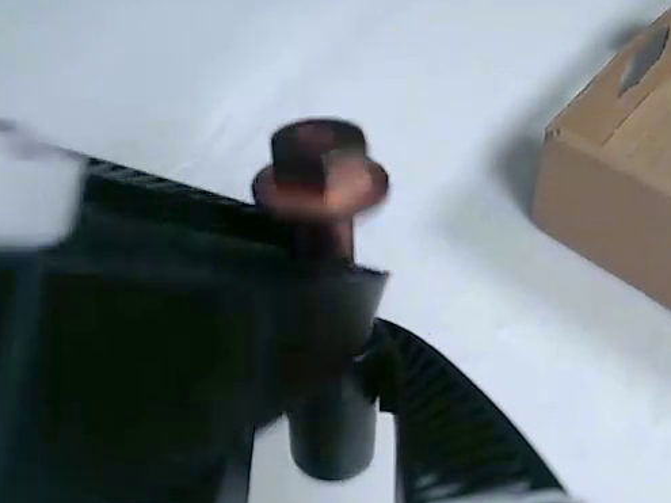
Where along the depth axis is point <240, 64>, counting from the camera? 0.393 meters
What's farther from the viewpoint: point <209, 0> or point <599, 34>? point <209, 0>
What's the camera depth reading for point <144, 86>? 0.395 meters
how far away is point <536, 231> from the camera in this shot 0.293 meters
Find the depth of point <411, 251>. 0.297 meters
